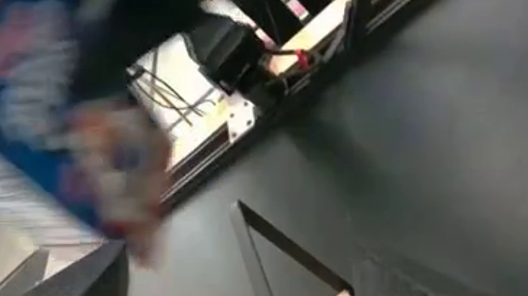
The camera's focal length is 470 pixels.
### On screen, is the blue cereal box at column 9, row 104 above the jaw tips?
Yes.

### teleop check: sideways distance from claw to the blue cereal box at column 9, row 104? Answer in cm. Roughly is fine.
About 7 cm to the left.

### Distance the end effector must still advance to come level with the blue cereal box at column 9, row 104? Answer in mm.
That'd be 56 mm.

